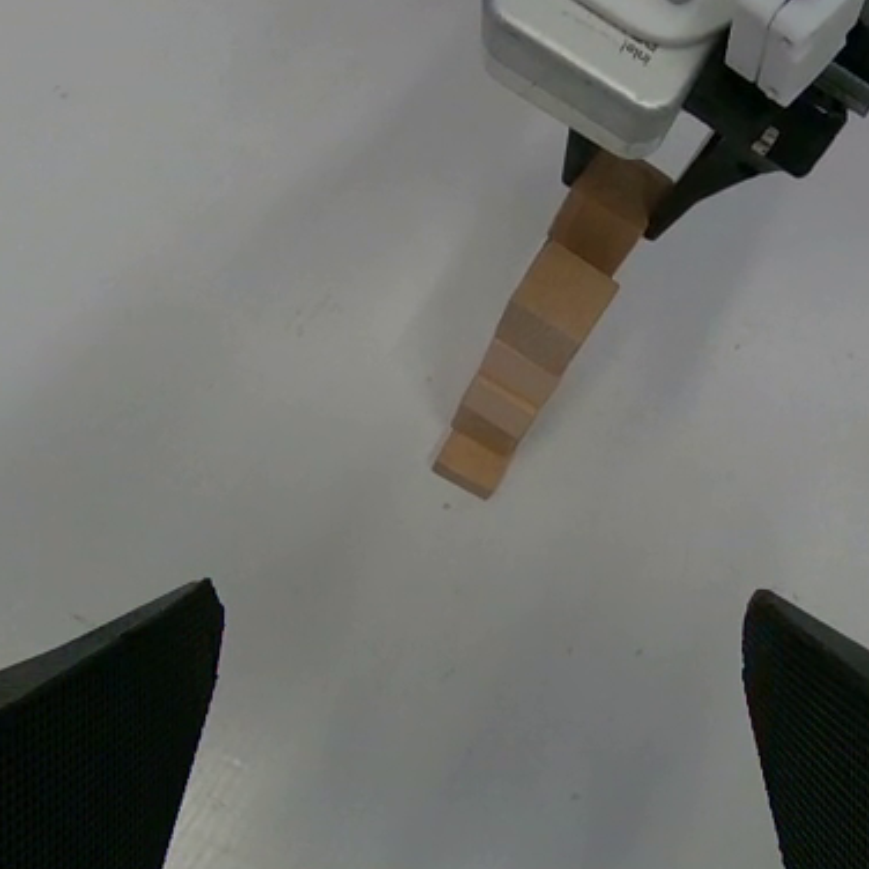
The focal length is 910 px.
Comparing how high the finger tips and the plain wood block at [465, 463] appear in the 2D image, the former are lower.
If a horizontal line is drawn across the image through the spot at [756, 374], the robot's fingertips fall below it.
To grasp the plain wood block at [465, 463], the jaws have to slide left.
